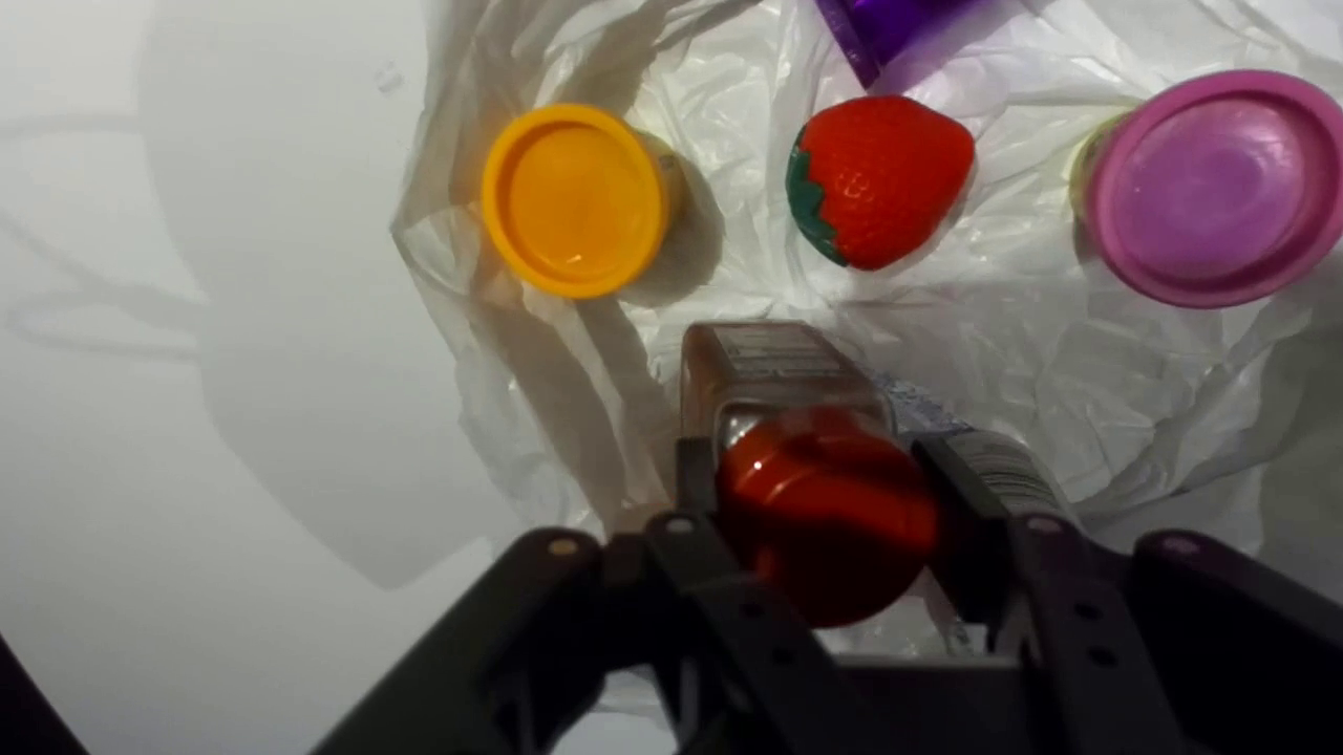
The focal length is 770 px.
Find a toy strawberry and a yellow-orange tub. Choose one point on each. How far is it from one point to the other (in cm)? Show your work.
Toy strawberry: at (881, 181), depth ≈ 19.8 cm
Yellow-orange tub: at (574, 201), depth ≈ 20.7 cm
Gap across the image ≈ 8.0 cm
Depth gap = 20.7 - 19.8 = 0.9 cm
Straight-line distance = √(gap across the image² + depth gap²) = √(8.0² + 0.9²) = 8.1 cm
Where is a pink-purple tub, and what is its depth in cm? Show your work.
Location: (1213, 190)
Opposite edges: (1211, 74), (1211, 308)
Apparent size = 308 - 74 = 234 px
Actual size ≈ 5.1 cm
Depth = focal length × actual size / apparent size = 770 × 5.1 / 234 = 16.8 cm
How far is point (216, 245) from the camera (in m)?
0.304
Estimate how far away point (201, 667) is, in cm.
39.1
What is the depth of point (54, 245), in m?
0.323
